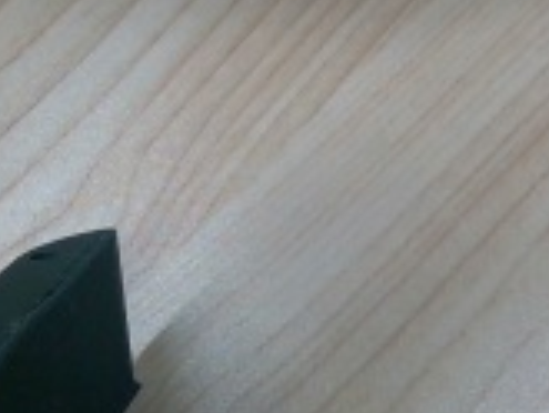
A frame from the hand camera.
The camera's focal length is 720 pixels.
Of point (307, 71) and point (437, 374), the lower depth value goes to point (437, 374).
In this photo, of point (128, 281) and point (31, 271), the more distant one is point (128, 281).
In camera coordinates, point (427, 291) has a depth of four inches.
